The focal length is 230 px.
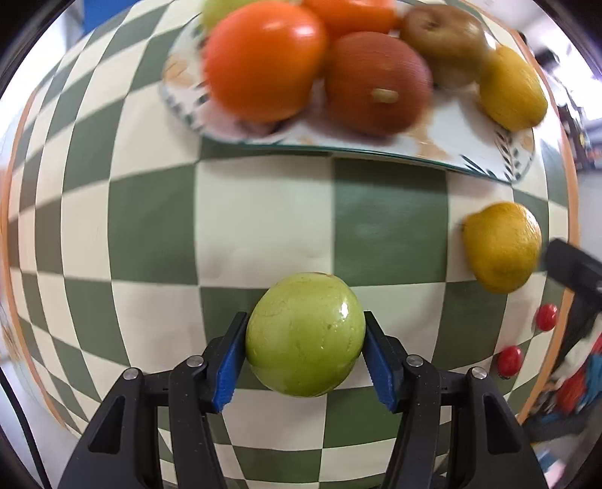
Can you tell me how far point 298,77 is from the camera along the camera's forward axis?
0.073 meters

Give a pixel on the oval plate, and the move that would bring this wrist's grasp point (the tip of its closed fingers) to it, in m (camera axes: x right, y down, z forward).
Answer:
(485, 158), offset (0.139, -0.107, -0.009)

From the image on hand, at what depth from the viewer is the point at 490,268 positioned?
0.335 feet

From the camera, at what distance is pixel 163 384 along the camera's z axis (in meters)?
0.063

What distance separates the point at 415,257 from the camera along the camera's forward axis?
14.0 cm

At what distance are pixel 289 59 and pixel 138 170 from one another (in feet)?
0.432

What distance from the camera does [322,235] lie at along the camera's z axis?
13.7 cm

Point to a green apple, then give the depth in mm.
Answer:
[306,335], 90 mm

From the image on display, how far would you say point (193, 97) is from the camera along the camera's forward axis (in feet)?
0.345

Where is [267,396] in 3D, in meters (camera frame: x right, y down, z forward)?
(-0.026, 0.105, 0.147)

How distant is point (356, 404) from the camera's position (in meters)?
0.150

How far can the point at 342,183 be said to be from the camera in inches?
5.29

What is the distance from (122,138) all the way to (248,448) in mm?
291

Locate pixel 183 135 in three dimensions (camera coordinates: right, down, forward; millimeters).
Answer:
(-82, -82, 128)

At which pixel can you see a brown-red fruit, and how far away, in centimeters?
[376, 83], 7.3 centimeters

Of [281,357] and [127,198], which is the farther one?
[127,198]

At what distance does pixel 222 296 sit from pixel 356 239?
91 millimetres

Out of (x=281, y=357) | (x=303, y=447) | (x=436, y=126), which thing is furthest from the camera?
(x=303, y=447)

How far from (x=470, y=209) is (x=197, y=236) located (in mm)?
194

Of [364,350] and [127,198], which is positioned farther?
[127,198]

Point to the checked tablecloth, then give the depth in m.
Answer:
(256, 211), 0.135 m
